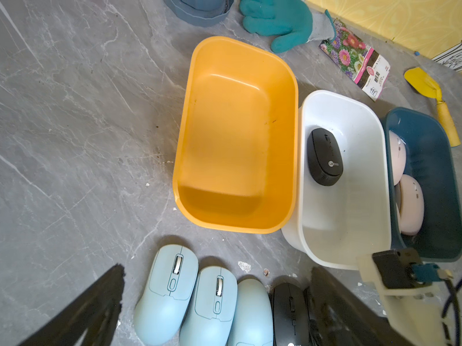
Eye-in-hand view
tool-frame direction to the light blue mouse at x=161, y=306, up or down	Down.
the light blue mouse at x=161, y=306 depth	21.8 centimetres.
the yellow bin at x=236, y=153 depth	31.4 centimetres.
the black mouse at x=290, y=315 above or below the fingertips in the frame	Below.
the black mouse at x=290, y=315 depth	26.3 centimetres.
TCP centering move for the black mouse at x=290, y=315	10.4 centimetres to the right, 19.8 centimetres down.
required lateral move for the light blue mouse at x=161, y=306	Left.
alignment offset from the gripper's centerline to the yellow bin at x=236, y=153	3.7 centimetres to the right, 3.4 centimetres down.
